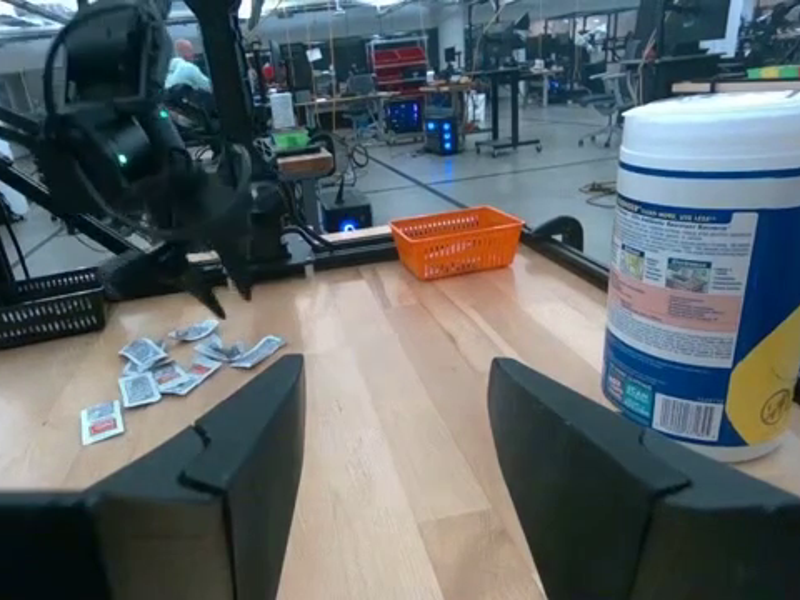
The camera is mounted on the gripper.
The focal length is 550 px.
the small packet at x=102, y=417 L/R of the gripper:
Left.
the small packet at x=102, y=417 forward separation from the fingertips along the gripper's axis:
11.7in.
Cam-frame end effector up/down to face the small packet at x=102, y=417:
Down.
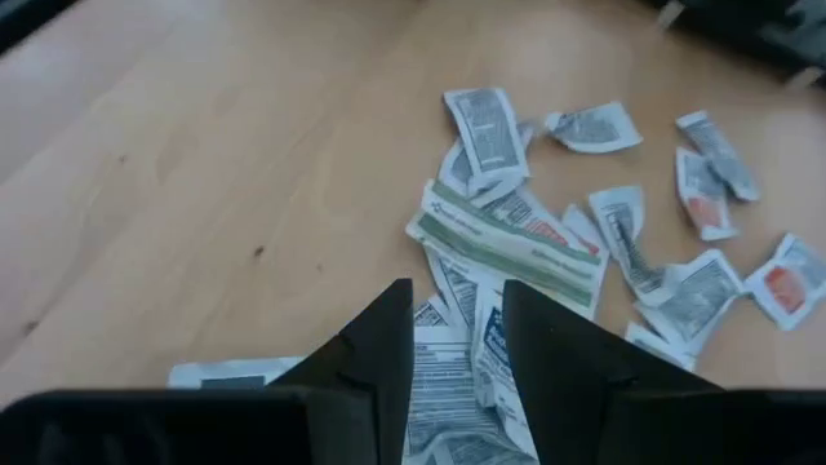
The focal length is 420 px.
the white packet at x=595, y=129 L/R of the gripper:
Right.
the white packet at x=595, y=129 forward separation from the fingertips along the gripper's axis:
5.6in.
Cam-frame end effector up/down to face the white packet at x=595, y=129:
Up.
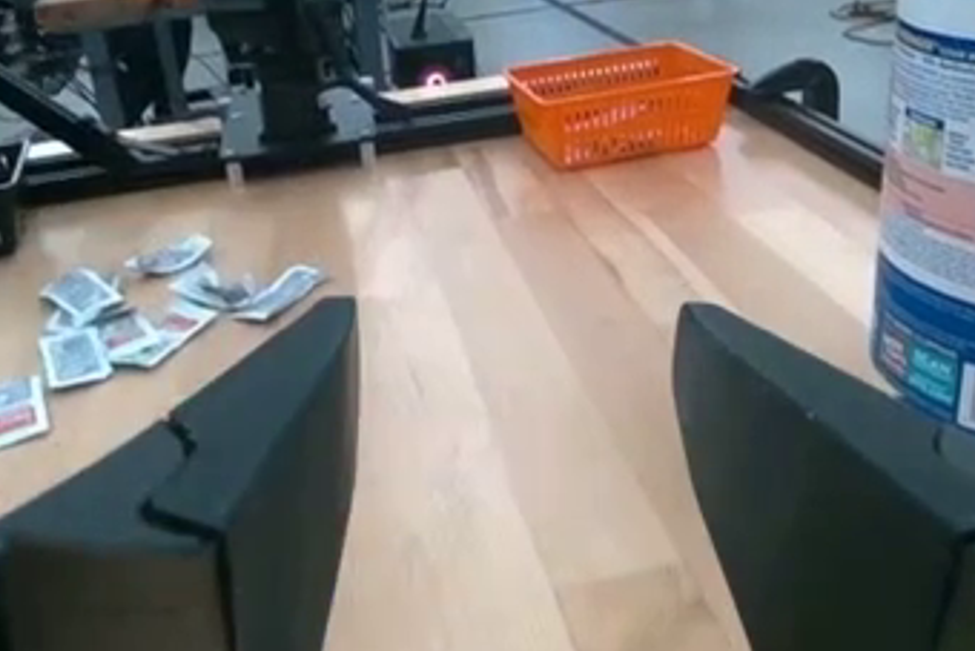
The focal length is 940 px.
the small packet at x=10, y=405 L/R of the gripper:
Left.
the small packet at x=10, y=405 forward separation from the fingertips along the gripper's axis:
11.7in.
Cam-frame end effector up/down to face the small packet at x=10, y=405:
Down.
